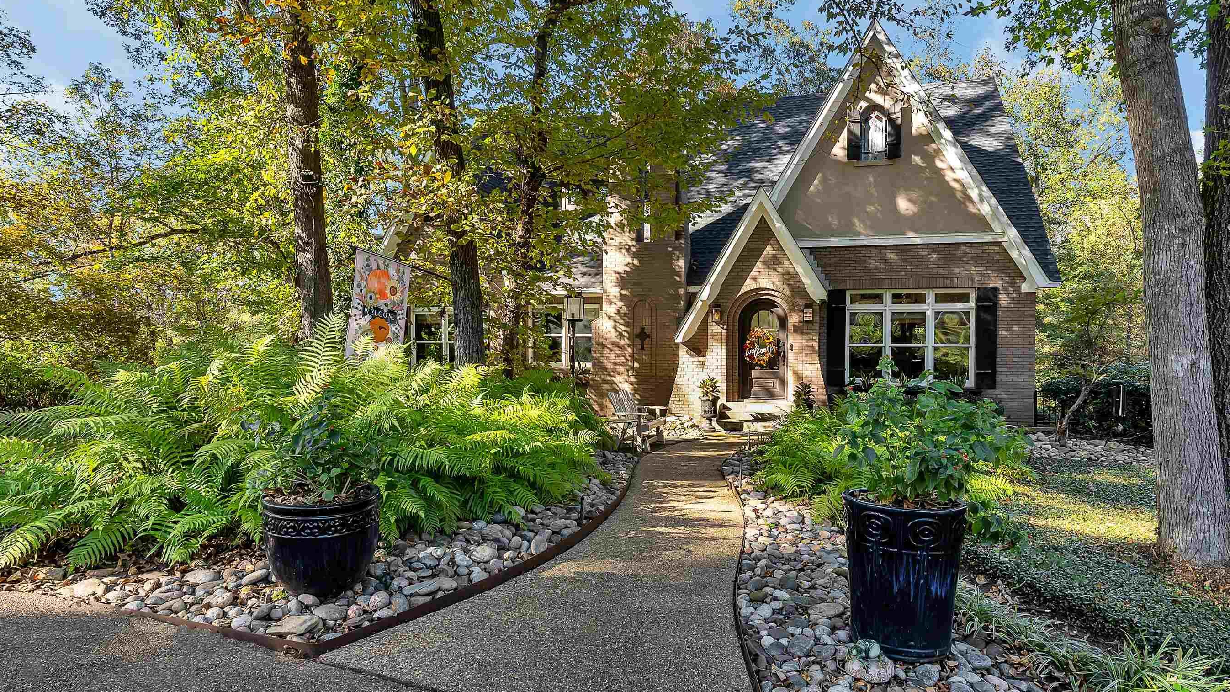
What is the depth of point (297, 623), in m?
3.336
